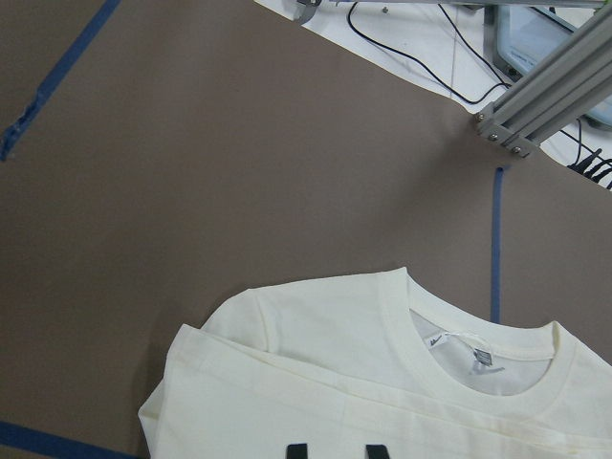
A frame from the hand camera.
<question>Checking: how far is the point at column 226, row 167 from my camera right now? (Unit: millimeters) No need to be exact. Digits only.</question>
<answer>342</answer>
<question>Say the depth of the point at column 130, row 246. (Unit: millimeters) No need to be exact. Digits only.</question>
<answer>290</answer>
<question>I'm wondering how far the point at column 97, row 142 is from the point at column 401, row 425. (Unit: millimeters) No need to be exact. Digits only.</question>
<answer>290</answer>
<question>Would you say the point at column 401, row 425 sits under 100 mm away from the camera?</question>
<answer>no</answer>
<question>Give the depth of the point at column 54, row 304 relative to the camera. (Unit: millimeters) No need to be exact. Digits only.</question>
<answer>259</answer>
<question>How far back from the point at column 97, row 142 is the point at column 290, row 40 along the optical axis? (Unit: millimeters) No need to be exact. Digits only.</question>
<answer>118</answer>
